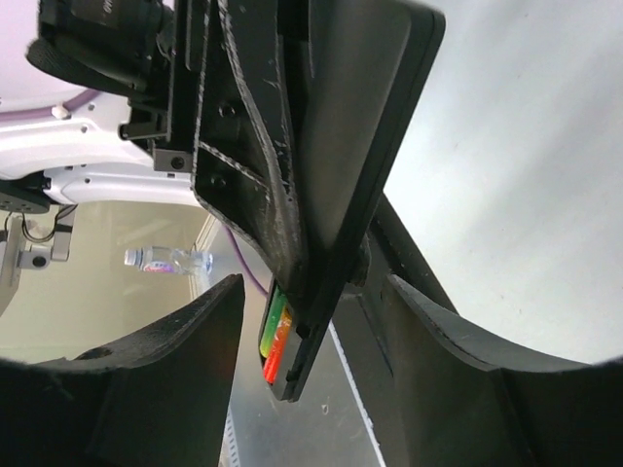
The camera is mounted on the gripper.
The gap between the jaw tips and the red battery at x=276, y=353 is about 3 cm.
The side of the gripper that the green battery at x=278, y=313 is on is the left.
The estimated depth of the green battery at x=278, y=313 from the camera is 15 cm.
